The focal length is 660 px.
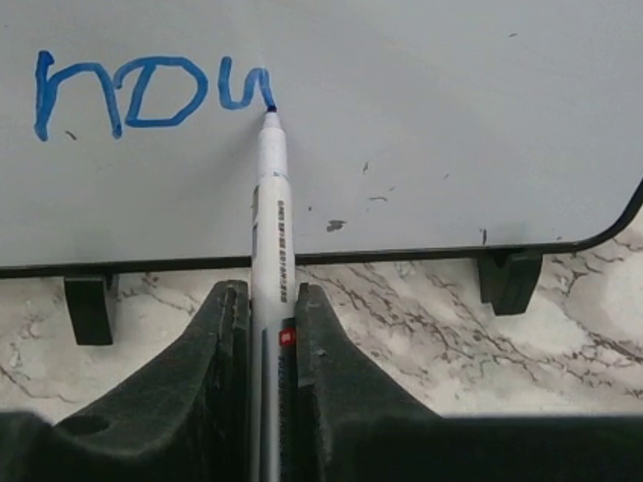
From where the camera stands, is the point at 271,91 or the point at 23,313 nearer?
the point at 271,91

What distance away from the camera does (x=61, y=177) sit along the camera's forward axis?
198 millimetres

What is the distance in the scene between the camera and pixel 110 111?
184mm

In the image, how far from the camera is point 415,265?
279mm

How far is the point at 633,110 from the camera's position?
0.21 meters

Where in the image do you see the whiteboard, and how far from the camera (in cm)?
(503,28), 18.4 cm

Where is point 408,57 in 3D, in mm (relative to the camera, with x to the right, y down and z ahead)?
(24, -52, 186)

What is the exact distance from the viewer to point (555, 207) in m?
0.24

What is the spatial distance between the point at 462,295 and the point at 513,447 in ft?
0.82

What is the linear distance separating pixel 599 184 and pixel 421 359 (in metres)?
0.10

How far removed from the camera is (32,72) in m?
0.17

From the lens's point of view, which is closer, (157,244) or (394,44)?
(394,44)

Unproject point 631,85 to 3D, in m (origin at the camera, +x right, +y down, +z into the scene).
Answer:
(0.096, -0.048, 0.205)

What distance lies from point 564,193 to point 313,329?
155mm

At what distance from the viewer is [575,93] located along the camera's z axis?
0.672 feet

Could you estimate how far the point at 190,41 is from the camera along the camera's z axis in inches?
6.82

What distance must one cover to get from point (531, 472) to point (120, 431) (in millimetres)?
51

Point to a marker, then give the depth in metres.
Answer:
(271, 187), 0.166 metres

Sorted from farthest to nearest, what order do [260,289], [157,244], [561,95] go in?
[157,244], [561,95], [260,289]
